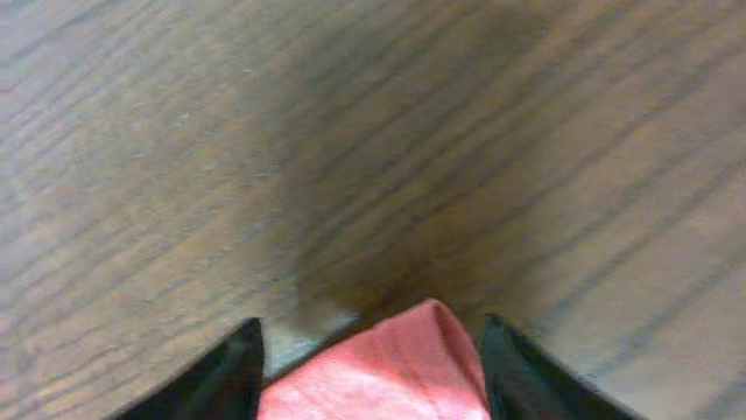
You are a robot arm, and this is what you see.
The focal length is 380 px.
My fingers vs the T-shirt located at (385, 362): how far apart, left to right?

4 mm to the right

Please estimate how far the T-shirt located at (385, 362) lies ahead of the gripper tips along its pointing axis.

about 5 mm

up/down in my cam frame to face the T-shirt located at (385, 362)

down

